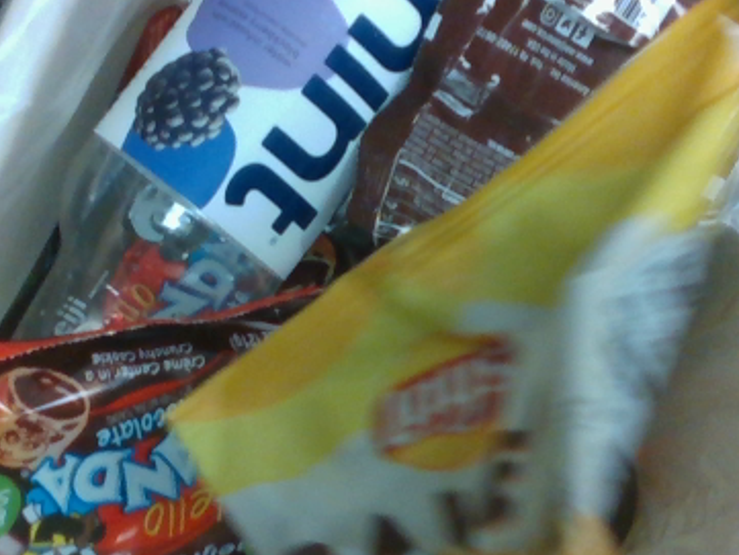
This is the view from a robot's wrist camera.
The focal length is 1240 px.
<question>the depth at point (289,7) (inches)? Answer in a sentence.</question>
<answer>Point (289,7) sits 14.3 inches from the camera.</answer>
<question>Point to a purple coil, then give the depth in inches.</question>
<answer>I can't find the purple coil in this picture.</answer>
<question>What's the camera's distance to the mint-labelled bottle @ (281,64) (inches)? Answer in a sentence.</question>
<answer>The picture puts the mint-labelled bottle @ (281,64) at a depth of 14.2 inches.</answer>
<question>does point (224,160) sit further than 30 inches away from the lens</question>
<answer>Nope.</answer>
